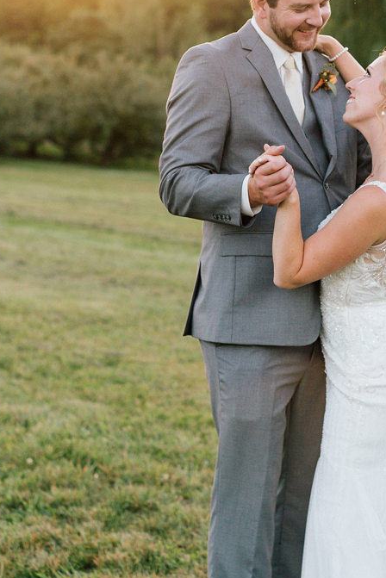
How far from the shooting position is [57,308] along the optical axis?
30.0ft

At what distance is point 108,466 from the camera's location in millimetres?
5084

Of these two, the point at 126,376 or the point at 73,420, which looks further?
the point at 126,376

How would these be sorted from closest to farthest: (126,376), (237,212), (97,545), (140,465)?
1. (237,212)
2. (97,545)
3. (140,465)
4. (126,376)

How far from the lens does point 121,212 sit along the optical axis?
1777 cm

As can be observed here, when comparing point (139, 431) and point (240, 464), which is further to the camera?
point (139, 431)

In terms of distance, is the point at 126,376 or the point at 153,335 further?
the point at 153,335

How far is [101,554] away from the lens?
4.13 metres

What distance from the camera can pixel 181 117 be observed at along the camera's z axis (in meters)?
3.04

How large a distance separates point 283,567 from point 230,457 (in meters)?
0.56

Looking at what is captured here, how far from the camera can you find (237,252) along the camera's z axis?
308 centimetres

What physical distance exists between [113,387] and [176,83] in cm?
372

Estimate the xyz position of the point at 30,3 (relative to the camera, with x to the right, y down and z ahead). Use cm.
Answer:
(-966, -1690, 5709)

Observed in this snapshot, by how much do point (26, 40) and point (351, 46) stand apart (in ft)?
121

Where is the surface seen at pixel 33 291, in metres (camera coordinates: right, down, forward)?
(-1.58, 0.01, 9.96)

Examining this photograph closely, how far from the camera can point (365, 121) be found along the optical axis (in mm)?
3067

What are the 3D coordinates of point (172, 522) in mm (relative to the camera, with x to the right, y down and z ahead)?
(-81, 1008, 4459)

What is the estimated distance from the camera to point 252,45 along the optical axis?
309 centimetres

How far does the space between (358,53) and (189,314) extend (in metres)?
20.9

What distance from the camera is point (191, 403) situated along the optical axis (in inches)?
247

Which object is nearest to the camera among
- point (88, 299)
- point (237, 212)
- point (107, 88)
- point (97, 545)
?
point (237, 212)

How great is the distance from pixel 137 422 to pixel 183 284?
489 centimetres

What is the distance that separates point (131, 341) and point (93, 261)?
4.28m
